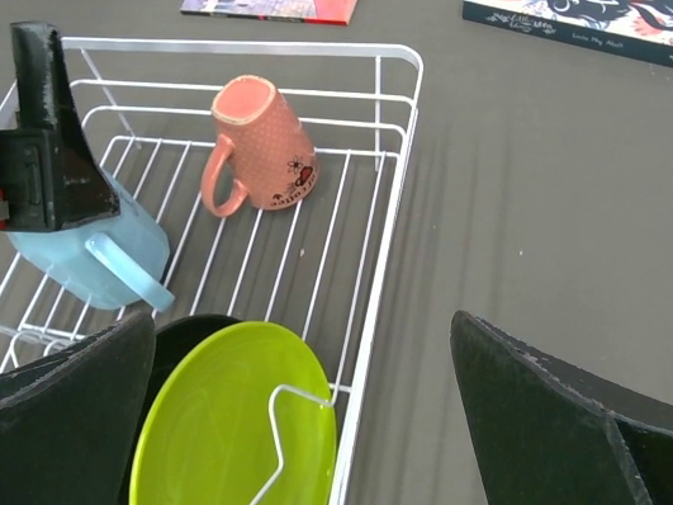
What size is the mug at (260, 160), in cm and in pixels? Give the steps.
Real size ≈ 10.0 cm
Edge pixels: (260, 78), (260, 208)
Size in pixels = 208 − 78 = 130 px
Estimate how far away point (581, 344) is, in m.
0.338
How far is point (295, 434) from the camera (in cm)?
30.0
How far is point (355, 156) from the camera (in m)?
0.436
